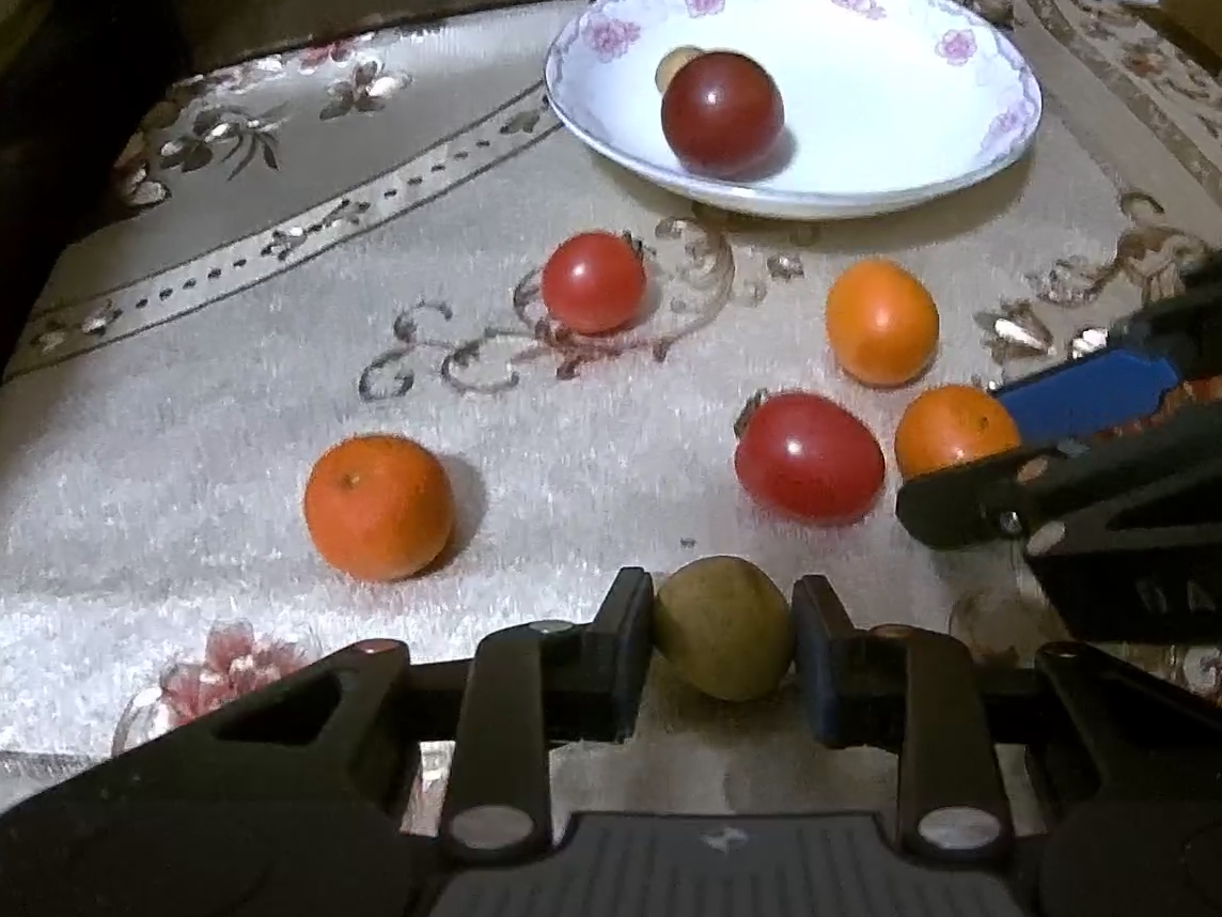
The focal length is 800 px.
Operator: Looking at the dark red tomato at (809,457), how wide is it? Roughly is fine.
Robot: Approx. 0.03 meters.
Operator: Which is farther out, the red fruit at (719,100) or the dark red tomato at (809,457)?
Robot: The red fruit.
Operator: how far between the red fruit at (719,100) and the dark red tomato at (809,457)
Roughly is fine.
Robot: Approx. 0.12 meters.
